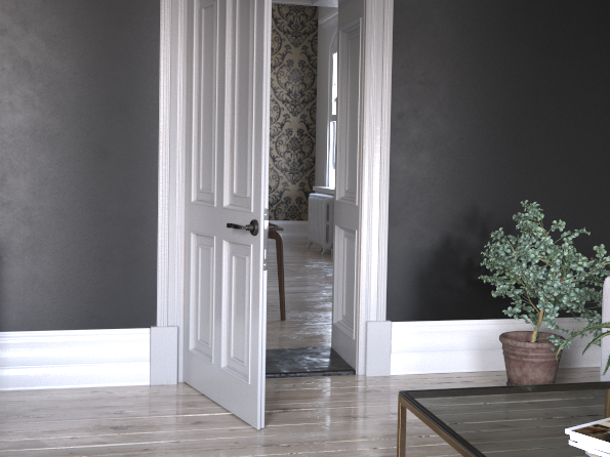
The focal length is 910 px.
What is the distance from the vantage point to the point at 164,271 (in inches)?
210

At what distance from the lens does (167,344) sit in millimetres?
5333

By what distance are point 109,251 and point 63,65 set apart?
3.55 ft

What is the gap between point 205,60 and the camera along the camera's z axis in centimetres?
507

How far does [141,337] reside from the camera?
5330 millimetres

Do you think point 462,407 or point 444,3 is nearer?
point 462,407

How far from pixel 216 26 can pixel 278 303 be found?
3.89 metres

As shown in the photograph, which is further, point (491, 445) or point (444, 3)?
point (444, 3)

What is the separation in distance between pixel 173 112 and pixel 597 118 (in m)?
2.73

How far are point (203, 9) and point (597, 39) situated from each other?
2.57 meters

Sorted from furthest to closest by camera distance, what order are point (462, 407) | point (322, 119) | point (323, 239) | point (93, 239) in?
1. point (322, 119)
2. point (323, 239)
3. point (93, 239)
4. point (462, 407)

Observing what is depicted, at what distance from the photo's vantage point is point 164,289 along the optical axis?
533 cm

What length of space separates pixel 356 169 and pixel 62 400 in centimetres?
226

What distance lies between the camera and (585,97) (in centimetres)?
582

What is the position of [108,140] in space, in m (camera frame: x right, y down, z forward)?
(-1.12, -0.50, 5.22)

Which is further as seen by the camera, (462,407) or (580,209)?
(580,209)

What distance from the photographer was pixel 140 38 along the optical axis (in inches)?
205

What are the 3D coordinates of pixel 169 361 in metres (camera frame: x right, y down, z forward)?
(-0.78, 0.77, 5.34)

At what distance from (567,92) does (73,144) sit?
3.09 m

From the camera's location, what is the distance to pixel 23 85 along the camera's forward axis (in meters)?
5.10

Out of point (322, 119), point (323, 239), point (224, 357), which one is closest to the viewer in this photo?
point (224, 357)

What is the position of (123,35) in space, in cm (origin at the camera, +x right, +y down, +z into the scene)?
(-103, -110, 519)

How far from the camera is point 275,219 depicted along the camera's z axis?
14672mm
